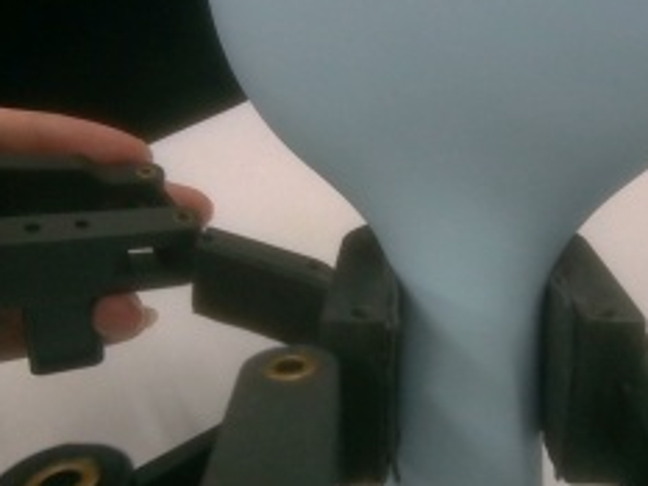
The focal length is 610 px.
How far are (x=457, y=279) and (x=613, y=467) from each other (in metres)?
0.031

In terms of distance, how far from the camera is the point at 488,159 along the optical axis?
7.3 cm

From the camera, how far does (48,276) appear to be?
0.142 metres

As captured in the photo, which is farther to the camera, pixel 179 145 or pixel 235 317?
pixel 179 145

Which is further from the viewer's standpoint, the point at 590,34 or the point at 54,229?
the point at 54,229

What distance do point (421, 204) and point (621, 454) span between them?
0.133 feet

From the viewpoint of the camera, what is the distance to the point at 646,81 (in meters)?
0.067

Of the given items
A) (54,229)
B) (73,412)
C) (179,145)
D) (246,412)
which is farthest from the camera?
(179,145)

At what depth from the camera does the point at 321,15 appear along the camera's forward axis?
70 millimetres

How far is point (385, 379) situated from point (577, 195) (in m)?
0.034

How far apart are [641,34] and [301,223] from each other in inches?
9.74

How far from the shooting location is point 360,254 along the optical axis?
9.0 centimetres

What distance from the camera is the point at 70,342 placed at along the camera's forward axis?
15.6 cm

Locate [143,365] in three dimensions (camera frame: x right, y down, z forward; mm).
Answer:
(-73, 50, 261)

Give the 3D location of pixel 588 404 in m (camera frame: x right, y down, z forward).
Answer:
(0.033, 0.020, 0.071)

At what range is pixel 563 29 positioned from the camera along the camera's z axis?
0.211 feet

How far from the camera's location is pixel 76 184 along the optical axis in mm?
164

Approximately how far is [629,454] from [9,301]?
12.8 centimetres

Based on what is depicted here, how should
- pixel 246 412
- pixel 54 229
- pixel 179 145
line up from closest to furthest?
pixel 246 412
pixel 54 229
pixel 179 145

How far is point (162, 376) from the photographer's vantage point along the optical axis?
254 mm

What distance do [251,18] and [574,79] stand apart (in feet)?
0.130

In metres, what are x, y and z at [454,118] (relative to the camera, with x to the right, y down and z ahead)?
(0.016, -0.015, 0.072)
